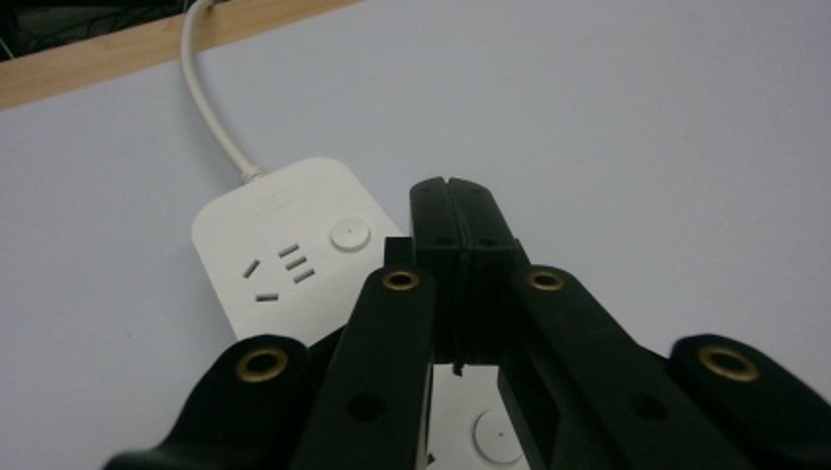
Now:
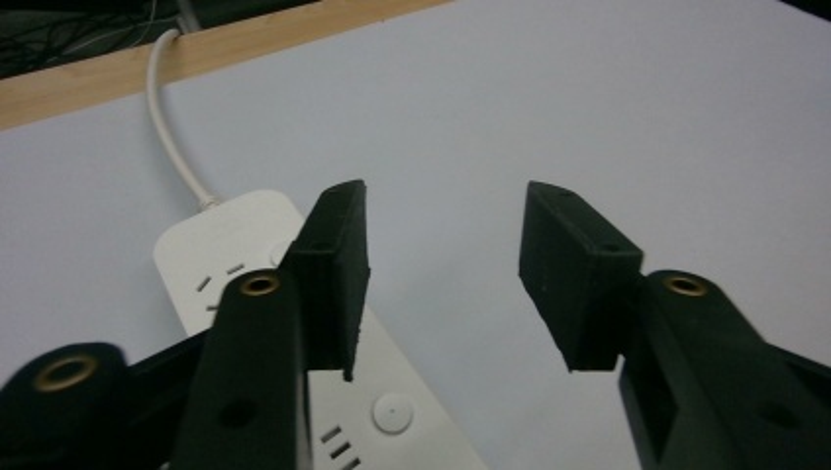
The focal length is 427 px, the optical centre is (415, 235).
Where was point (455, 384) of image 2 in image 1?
hidden
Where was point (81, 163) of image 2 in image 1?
[112, 137]
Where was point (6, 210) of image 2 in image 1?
[34, 188]
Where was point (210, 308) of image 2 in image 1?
[261, 298]
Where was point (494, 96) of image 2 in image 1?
[569, 54]
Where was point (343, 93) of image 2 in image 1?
[396, 54]
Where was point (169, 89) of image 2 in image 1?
[205, 56]
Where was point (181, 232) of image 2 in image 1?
[223, 207]
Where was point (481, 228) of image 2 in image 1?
[570, 203]
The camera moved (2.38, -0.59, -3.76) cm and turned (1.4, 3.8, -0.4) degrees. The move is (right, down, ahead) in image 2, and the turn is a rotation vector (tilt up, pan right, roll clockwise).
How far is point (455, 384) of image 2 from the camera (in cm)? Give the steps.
Match in image 1: hidden, so can't triangulate
Depth by eye ≈ 19.7 cm
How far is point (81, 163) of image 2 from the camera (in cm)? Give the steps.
Match in image 1: (112, 137)
Lens distortion: small
Without the rotation = (112, 137) rotated by (-1.4, -3.8, 0.4) degrees = (70, 141)
Shift in y = 141 - 163 = -22 px
Pixels from centre = 141 - 235 = -94 px
Depth = (focal length * move down - pixels from centre * move ahead) / shift = (427 * (-0.59) - (-94) * (-3.76)) / (-22) = (-251.93 - 353.44) / (-22) = -605.37 / (-22) = 27.5 cm
